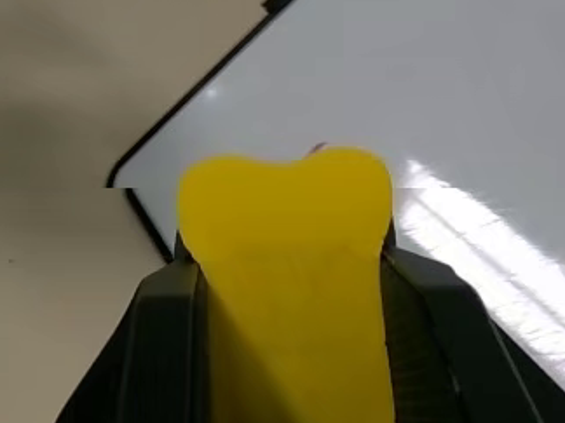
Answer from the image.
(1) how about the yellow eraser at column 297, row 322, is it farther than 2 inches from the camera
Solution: yes
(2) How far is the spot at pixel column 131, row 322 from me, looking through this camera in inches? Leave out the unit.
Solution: 3.1
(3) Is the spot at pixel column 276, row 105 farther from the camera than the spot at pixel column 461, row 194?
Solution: yes
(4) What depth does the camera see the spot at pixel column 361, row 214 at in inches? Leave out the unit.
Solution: 3.9
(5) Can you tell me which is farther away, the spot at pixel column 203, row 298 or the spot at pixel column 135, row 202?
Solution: spot at pixel column 135, row 202
